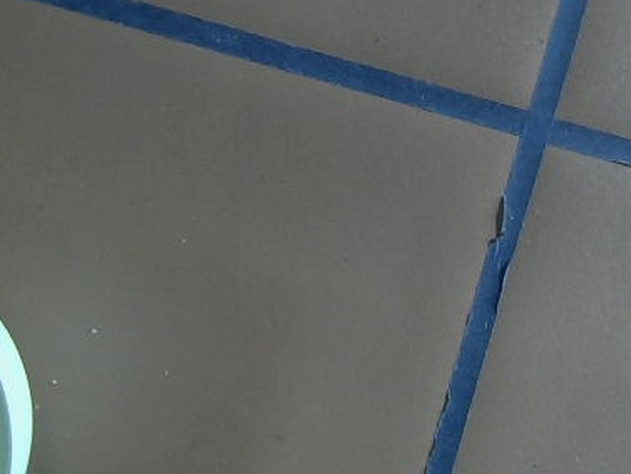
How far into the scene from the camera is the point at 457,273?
0.286 metres

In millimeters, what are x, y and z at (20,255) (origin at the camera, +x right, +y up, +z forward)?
(-108, -7, 296)

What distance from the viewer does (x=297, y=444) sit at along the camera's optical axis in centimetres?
29.3

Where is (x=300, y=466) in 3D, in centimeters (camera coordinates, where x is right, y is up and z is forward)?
(-0.6, -8.7, 29.4)

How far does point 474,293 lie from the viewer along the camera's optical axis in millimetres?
287

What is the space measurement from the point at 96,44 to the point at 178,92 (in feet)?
0.112

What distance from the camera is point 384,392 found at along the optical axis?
0.952 ft

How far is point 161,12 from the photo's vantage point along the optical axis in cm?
28.8

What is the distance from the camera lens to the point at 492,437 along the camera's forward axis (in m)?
0.289

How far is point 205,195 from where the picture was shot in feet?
0.953

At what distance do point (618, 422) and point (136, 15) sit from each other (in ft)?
0.771

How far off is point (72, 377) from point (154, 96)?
0.109 metres

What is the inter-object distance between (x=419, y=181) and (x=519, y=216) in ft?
0.131

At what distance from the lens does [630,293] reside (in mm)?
283

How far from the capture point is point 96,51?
290 millimetres

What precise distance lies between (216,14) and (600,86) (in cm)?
14.3

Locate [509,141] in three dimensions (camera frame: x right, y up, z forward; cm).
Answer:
(7.2, 3.5, 28.3)

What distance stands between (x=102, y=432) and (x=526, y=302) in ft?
0.546
